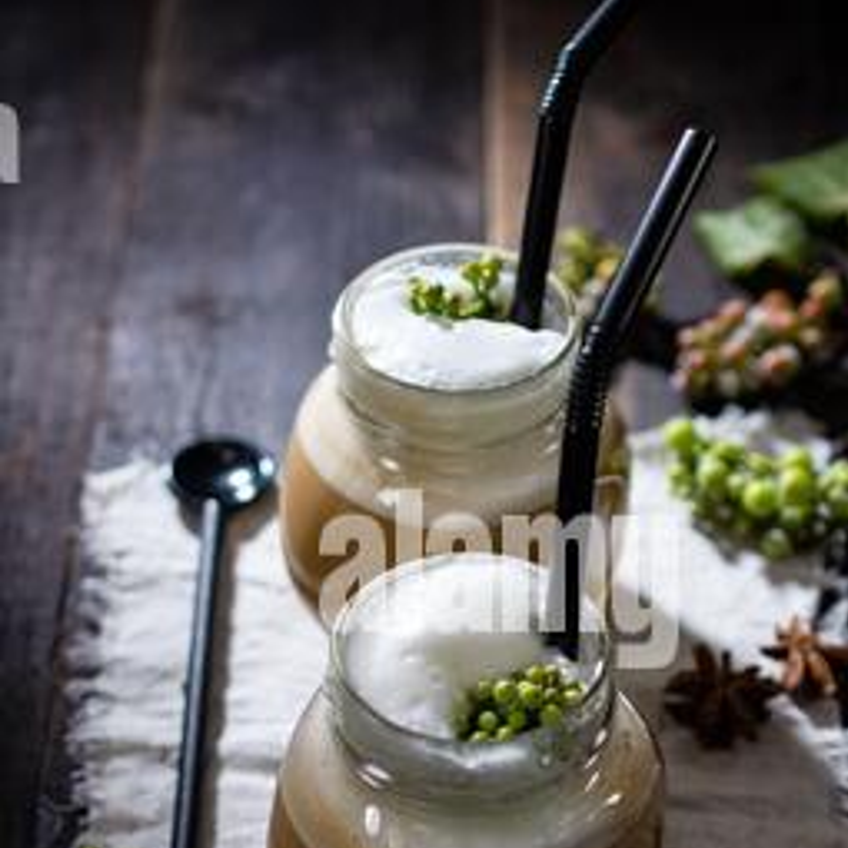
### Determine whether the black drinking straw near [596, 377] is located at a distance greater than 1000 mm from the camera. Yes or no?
no

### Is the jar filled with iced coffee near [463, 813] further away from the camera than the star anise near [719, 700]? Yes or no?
no

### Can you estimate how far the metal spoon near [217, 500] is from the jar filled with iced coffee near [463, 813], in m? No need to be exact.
approx. 0.18 m

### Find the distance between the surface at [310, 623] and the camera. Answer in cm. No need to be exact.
approx. 77 cm

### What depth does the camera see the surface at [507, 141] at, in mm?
approx. 913 mm

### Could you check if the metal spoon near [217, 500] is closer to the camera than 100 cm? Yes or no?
yes

